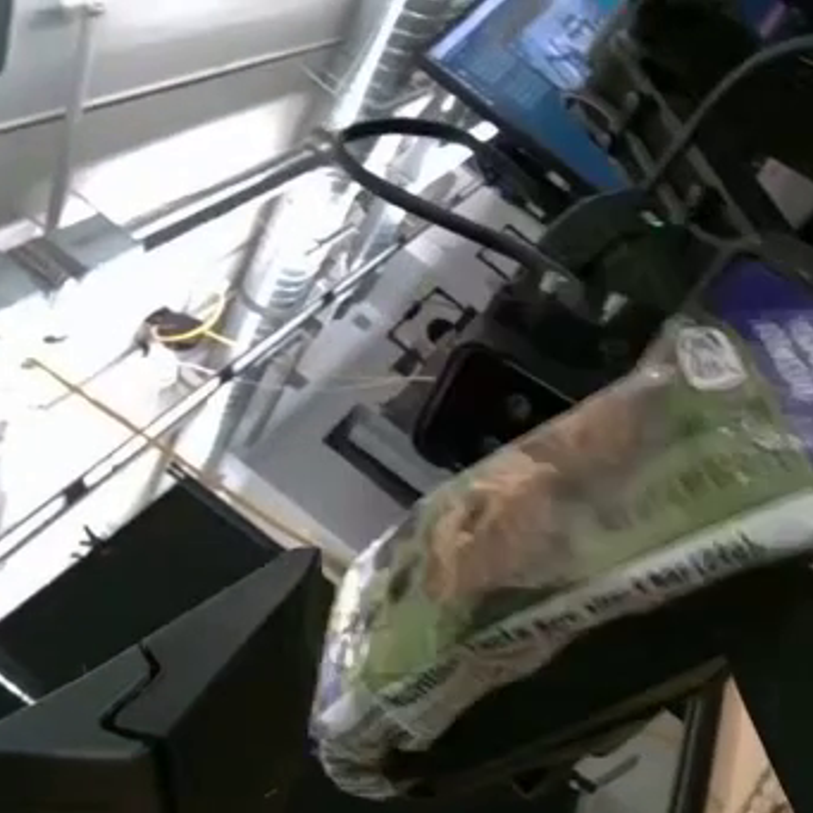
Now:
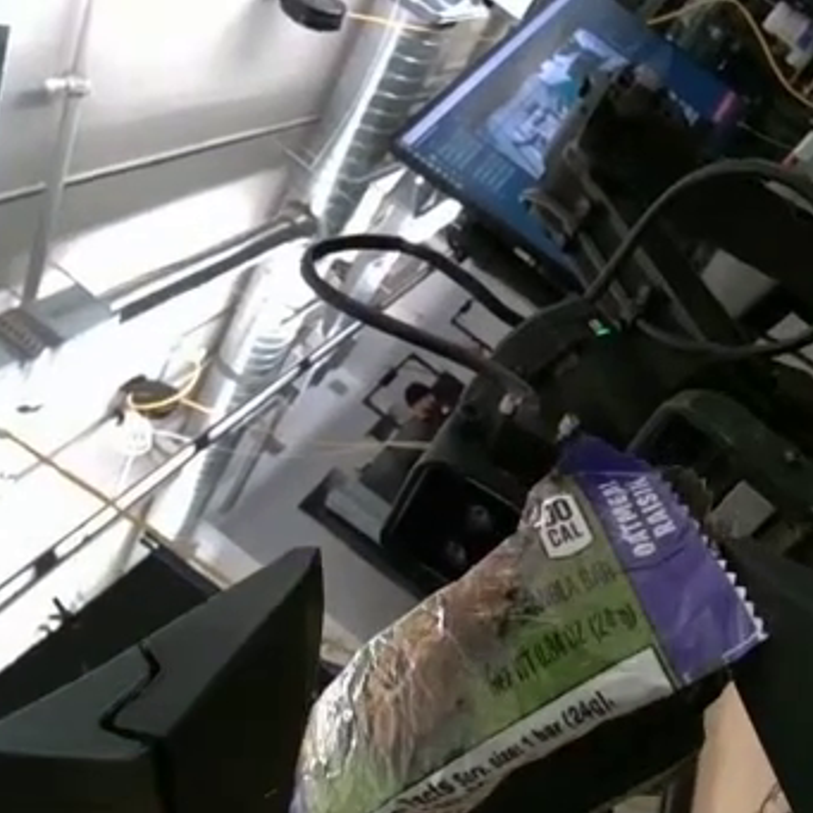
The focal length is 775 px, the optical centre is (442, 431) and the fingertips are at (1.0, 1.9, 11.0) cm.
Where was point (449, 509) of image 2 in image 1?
[486, 398]
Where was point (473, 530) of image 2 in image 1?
[510, 422]
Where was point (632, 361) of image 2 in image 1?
[684, 256]
